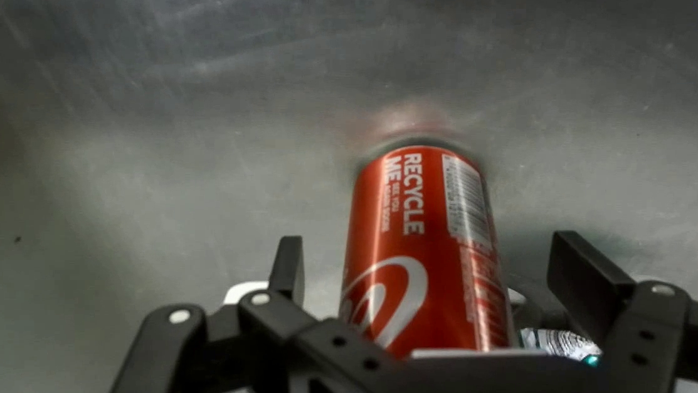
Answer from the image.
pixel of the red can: (423,230)
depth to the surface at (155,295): 9.3 in
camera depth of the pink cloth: not found
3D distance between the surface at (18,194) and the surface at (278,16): 4.3 in
